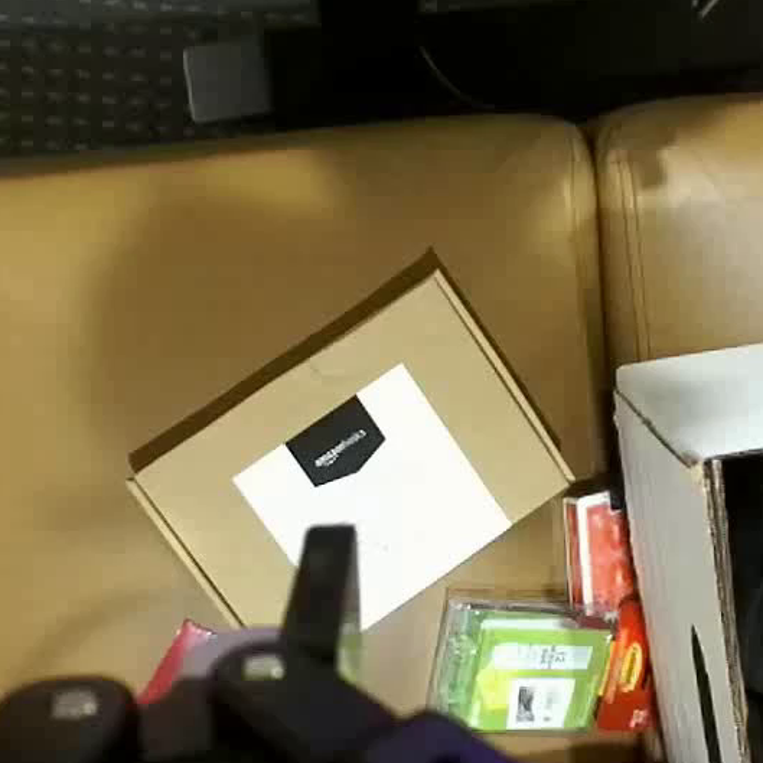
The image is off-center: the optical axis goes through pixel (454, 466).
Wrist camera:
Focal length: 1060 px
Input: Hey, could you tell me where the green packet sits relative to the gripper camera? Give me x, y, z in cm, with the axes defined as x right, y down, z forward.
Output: (4.6, 12.6, 70.2)
